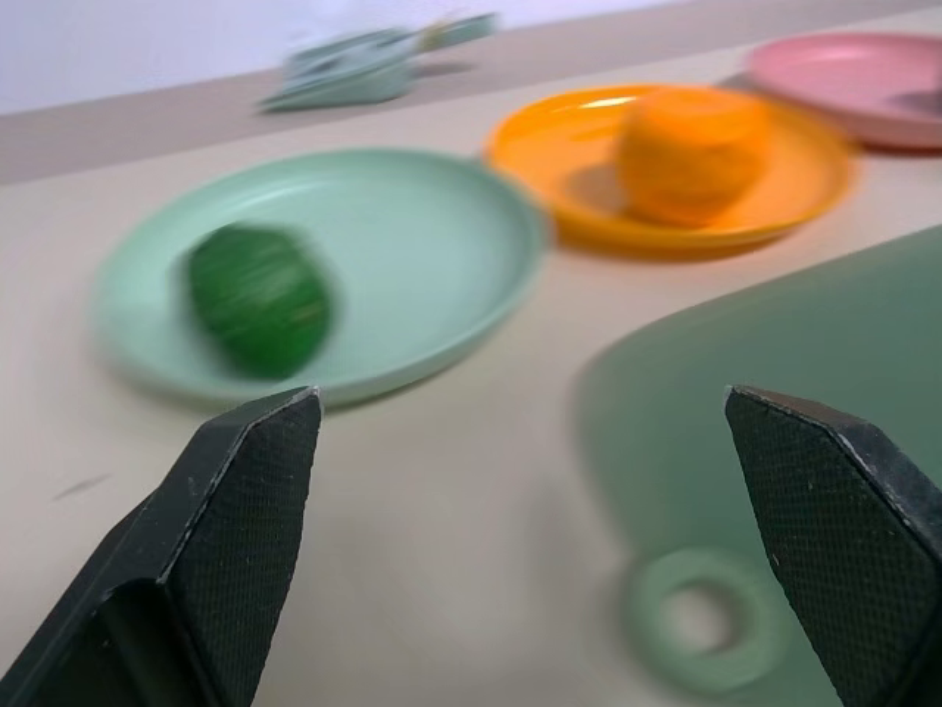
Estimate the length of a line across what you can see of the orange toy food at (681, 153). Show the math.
Physical size: about 6.7 cm
Endpoints: (618, 143), (762, 167)
Size in the image = sqrt((762 - 618)^2 + (167 - 143)^2) = 146 px
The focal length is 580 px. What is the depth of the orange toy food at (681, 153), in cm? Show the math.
Distance from the camera = focal length * physical size / size in the image = 580 * 6.7 / 146 = 26.6 cm
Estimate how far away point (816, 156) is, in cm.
33.2
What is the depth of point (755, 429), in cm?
9.2
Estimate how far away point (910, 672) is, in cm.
6.2
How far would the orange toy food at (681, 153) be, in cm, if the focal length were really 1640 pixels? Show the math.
Distance from the camera = focal length * physical size / size in the image = 1640 * 6.7 / 146 = 75.3 cm
